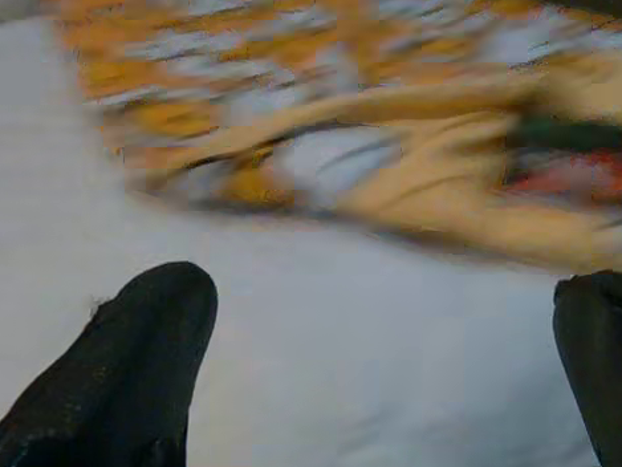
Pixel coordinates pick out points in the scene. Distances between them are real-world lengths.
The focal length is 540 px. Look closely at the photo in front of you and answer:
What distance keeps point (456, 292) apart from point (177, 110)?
1.398ft

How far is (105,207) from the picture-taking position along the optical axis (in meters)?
0.521

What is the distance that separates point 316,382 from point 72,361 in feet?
0.979

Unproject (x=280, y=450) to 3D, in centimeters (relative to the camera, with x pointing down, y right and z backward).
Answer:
(13.1, -1.8, -32.2)

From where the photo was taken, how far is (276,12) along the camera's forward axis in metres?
1.060

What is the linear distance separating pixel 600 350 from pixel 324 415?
27.7cm

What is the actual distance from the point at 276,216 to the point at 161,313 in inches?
16.21

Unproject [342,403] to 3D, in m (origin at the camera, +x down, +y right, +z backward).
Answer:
(0.111, 0.021, -0.346)

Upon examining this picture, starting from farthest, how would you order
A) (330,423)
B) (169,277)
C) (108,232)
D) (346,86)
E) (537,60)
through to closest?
(537,60)
(346,86)
(108,232)
(330,423)
(169,277)

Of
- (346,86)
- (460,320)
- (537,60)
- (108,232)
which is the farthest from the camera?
(537,60)

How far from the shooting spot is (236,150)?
0.484m

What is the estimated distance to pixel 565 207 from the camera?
44.3 cm

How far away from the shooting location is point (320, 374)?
0.359m

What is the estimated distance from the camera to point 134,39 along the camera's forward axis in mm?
936

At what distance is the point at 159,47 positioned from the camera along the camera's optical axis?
35.14 inches

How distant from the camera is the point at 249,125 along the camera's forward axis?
1.634 ft

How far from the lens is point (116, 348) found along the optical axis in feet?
0.233

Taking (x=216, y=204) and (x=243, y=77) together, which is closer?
(x=216, y=204)

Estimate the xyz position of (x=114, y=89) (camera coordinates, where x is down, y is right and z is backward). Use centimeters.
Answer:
(-19.1, -26.0, -74.6)

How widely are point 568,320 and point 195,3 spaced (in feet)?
3.853

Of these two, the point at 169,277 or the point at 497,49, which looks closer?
the point at 169,277

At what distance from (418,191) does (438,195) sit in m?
0.017
